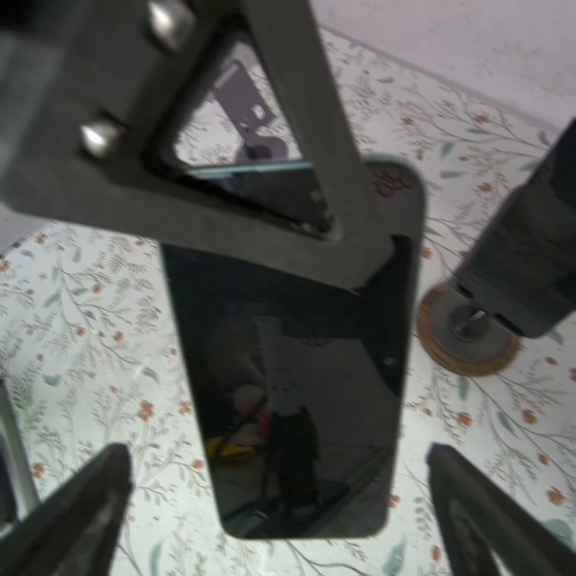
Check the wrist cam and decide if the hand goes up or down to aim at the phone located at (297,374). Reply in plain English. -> Up in the wrist-cam view.
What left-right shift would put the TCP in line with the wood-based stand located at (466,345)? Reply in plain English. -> Roughly 18.1 cm to the right.
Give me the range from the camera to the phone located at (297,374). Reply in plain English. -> Looks like 10.4 cm.
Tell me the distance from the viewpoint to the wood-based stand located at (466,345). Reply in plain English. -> Maybe 30.9 cm.
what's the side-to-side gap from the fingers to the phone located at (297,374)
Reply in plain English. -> Roughly 0.7 cm to the right.
